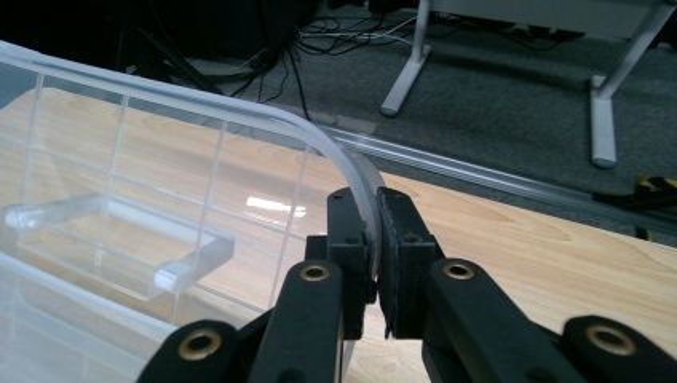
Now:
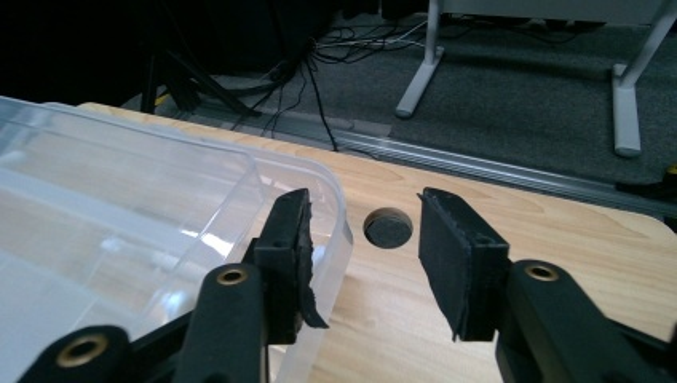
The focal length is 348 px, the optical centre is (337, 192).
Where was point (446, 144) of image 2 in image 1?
[430, 145]
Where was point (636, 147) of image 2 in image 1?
[611, 158]
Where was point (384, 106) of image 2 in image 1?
[368, 102]
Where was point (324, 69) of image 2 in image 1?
[308, 60]
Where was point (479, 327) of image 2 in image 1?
on the gripper
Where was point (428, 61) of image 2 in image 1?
[415, 59]
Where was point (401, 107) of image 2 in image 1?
[386, 105]
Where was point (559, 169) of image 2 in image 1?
[540, 177]
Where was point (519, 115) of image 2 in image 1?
[502, 120]
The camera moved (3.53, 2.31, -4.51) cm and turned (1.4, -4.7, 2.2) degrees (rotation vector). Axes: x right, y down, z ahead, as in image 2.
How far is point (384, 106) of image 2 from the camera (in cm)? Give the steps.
In image 1: (368, 102)
Lens distortion: small
Without the rotation = (368, 102) rotated by (-1.4, 4.7, -2.2) degrees = (393, 108)
Disparity in x = 393 - 384 = 9 px, too small to triangulate
Depth ≈ 150.9 cm
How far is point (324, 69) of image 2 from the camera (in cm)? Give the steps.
In image 1: (308, 60)
Lens distortion: small
Without the rotation = (308, 60) rotated by (-1.4, 4.7, -2.2) degrees = (332, 71)
Disparity in x = 332 - 324 = 8 px, too small to triangulate
Depth ≈ 173.4 cm
